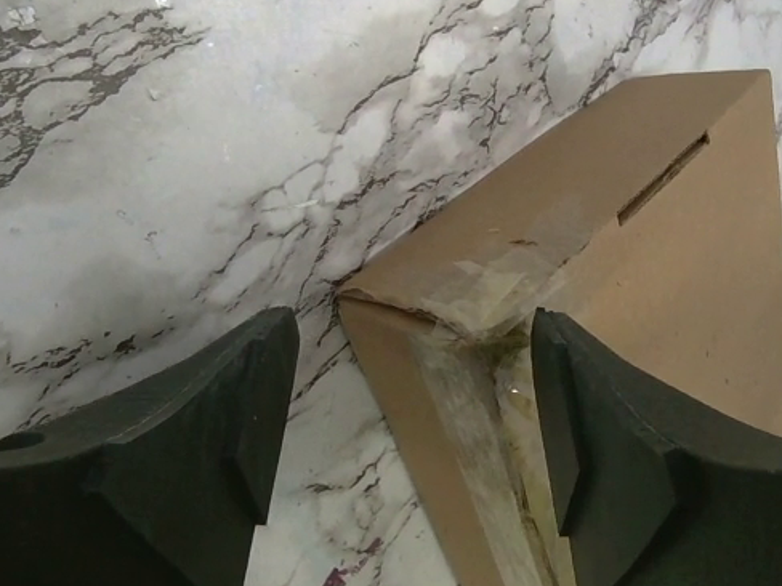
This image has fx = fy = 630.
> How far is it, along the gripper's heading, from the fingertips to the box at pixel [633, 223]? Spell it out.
four centimetres
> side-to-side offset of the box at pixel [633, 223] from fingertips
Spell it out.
six centimetres to the right
